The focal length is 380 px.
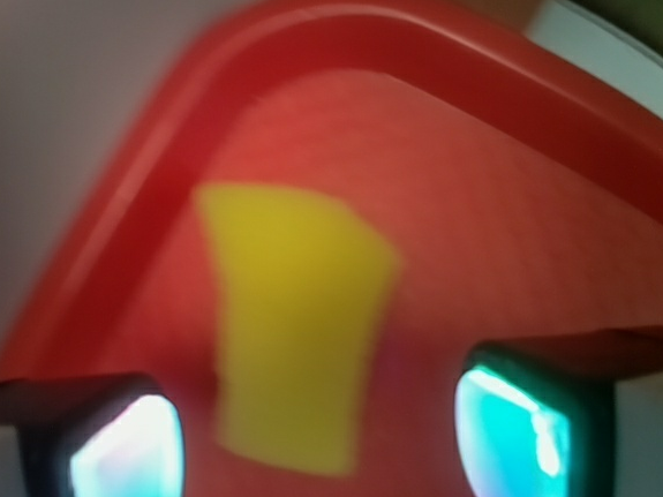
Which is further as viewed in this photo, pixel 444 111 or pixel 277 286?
pixel 444 111

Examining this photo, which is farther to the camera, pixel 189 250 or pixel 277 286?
pixel 189 250

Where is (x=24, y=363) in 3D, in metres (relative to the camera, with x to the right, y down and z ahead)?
(-0.077, 0.029, 0.088)

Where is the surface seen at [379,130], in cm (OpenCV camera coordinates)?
(1.4, -3.4, 11.3)

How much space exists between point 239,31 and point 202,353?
0.09 metres

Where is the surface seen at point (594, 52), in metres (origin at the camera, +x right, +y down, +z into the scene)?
(0.086, -0.065, 0.119)

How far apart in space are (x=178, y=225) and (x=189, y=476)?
0.229ft

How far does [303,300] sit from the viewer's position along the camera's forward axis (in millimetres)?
78

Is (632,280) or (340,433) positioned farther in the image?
(632,280)

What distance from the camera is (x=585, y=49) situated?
12.0cm

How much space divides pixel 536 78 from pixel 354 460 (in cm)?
11.1

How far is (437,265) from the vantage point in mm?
106

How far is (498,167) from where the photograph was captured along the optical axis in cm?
11.0

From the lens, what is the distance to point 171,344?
0.10 m

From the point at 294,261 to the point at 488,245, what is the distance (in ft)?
0.19

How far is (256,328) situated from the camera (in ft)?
0.25

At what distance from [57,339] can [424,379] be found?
0.10 metres

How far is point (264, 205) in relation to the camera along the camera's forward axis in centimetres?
8.2

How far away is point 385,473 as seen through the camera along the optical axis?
96 mm

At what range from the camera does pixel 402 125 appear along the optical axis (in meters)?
0.11

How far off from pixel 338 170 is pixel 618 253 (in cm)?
8.4
